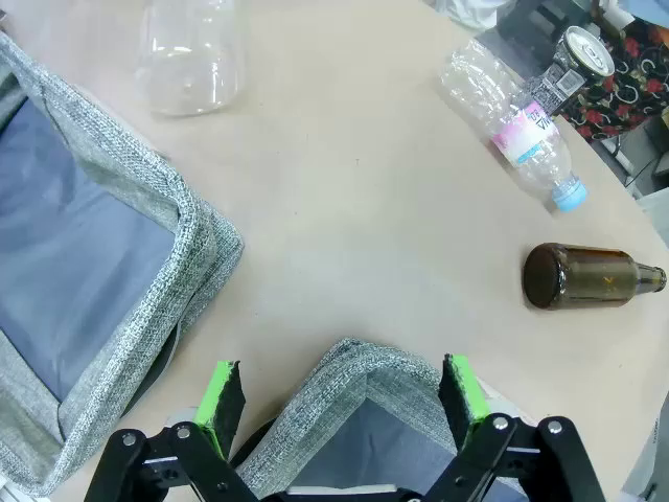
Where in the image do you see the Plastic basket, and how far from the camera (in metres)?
[193, 246], 0.164 metres

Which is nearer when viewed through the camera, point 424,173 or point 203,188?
point 203,188

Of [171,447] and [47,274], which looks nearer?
[171,447]

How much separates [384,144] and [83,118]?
0.722 feet

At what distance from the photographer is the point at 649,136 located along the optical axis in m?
1.483

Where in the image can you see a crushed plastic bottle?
(512,116)

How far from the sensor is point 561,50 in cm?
22.9

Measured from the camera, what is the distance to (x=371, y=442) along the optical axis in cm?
25.1

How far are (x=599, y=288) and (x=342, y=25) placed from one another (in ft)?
1.069

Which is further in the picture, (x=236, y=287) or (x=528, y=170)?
(x=528, y=170)

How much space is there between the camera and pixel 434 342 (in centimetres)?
27.5

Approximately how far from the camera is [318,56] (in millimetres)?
297

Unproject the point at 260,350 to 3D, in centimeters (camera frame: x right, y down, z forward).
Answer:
(-5.2, 6.4, 25.7)

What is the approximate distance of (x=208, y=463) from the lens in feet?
0.258

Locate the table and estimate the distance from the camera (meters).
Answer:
(345, 208), 0.280 meters

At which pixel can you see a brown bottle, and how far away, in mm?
[585,277], 253 mm

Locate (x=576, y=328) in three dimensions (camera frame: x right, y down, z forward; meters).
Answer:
(0.225, 0.065, 0.297)

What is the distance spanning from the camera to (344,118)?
0.956 ft

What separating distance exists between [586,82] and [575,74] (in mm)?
11

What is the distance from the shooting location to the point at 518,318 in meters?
0.289

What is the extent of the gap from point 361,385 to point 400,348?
4.3cm

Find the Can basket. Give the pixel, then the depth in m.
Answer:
(361, 369), 0.179 m
